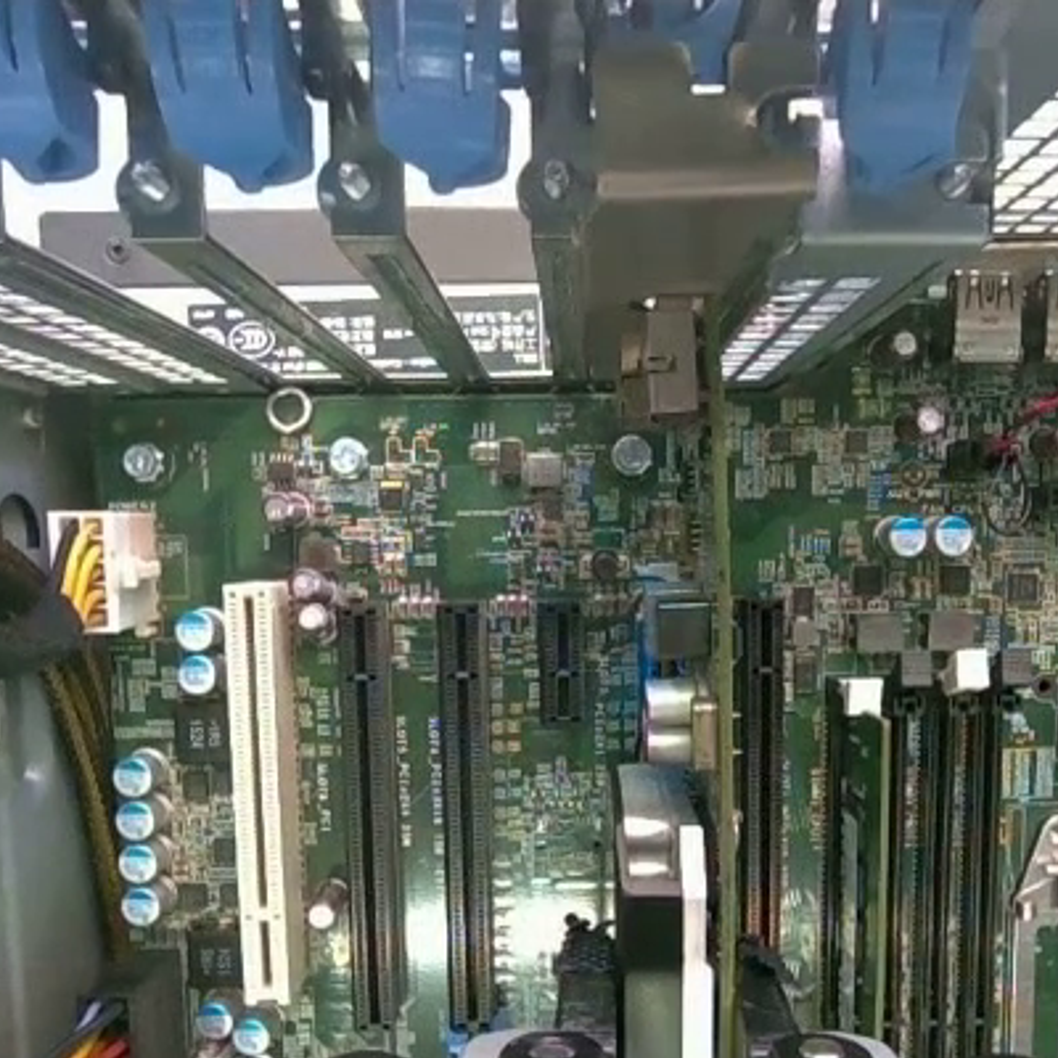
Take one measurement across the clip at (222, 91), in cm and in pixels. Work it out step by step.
True size ~ 1.2 cm
Edge pixels: (161, 105), (301, 75)
Apparent size = sqrt((301 - 161)**2 + (105 - 75)**2) = 143 px
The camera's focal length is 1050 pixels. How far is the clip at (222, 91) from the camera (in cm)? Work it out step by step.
Distance = focal length * true size / apparent size = 1050 * 1.2 / 143 = 8.8 cm
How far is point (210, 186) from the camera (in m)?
0.10
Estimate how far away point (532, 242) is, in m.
0.11
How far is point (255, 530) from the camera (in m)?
0.21
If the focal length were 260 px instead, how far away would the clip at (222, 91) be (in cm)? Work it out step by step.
Distance = focal length * true size / apparent size = 260 * 1.2 / 143 = 2.2 cm
